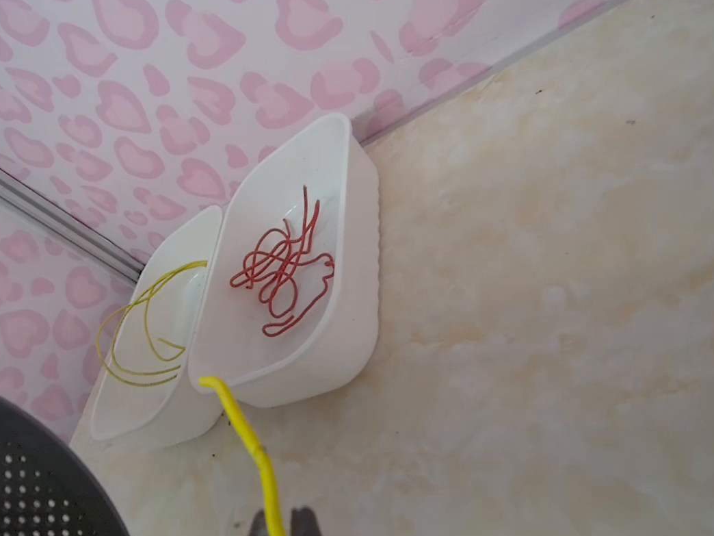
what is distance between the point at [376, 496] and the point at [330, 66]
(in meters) 0.371 meters
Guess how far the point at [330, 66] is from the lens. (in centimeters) 46.7 centimeters
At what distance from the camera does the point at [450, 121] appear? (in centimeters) 42.1 centimeters
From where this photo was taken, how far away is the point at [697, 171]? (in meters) 0.272 meters
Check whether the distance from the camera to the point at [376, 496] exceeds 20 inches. nope
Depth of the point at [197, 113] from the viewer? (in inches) 20.8 inches
